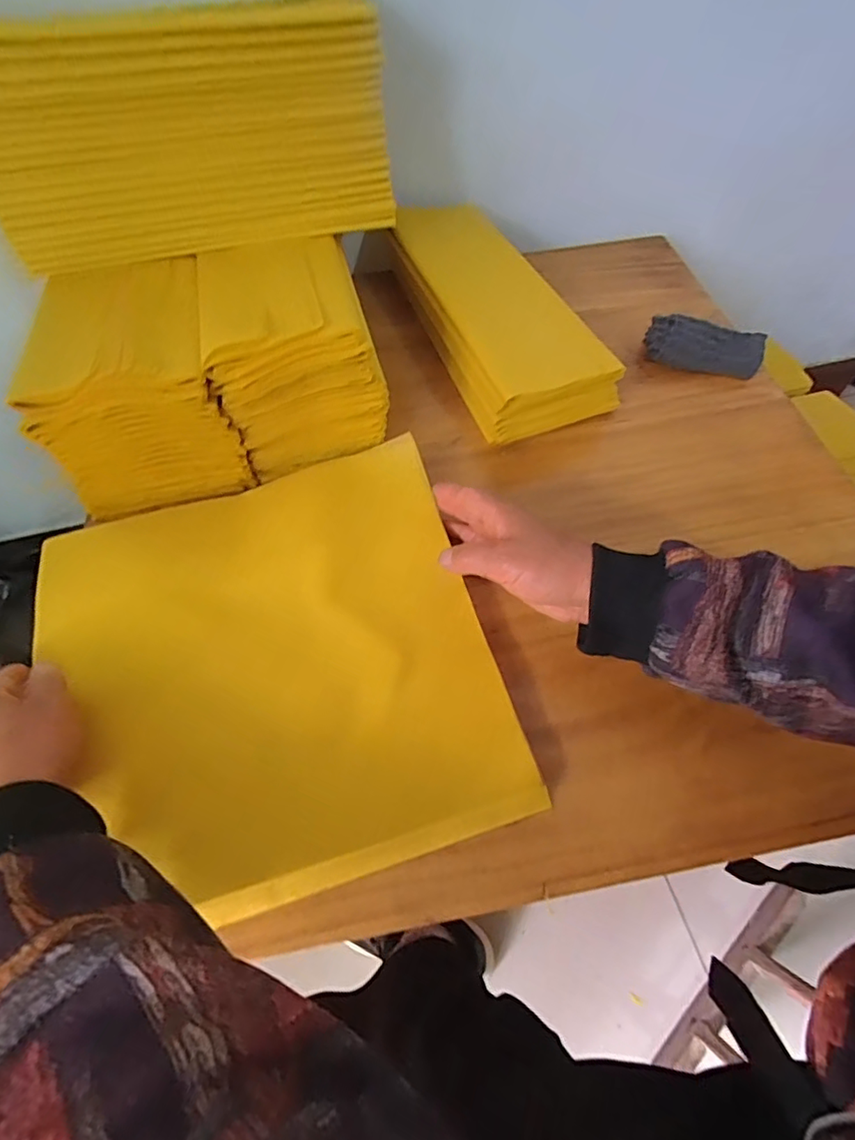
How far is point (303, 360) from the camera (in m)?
0.380
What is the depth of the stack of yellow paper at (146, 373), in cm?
44.6
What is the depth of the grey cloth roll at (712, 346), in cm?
53.3
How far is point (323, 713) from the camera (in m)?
0.359
